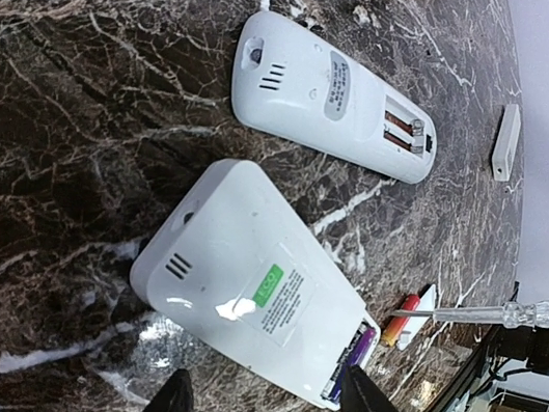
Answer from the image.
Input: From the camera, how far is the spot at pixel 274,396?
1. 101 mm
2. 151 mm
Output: 2. 151 mm
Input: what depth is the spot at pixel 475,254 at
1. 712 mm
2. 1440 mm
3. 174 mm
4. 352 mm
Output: 4. 352 mm
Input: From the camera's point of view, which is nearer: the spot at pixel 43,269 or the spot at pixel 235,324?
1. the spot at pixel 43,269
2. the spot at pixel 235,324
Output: 1. the spot at pixel 43,269
